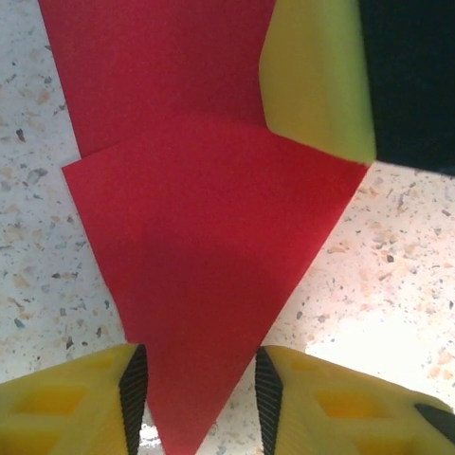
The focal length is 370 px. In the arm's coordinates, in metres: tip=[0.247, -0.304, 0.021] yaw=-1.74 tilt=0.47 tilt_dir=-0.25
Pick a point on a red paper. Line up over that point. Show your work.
Red paper: pixel (206, 246)
Spot straight below the gripper: (200, 348)
Gap right in the image: about 0.002 m
Gap up in the image: about 0.029 m
Image right, in the arm's axes = (cos(yaw), sin(yaw)) = (cos(-1.74), sin(-1.74)) = (-0.168, -0.986)
Image up, in the arm's axes = (-sin(yaw), cos(yaw)) = (0.986, -0.168)
Move = gap right * image right + gap up * image up = 0.002 * (-0.168, -0.986) + 0.029 * (0.986, -0.168) = (0.028, -0.007) m
Goal = tip + move = (0.247, -0.304) + (0.028, -0.007) = (0.275, -0.311) m
Length of the move = sqrt(0.028^2 + (-0.007)^2) = 0.029 m
Already lined up (within 0.02 m)? 0.029 >= 0.02, so no
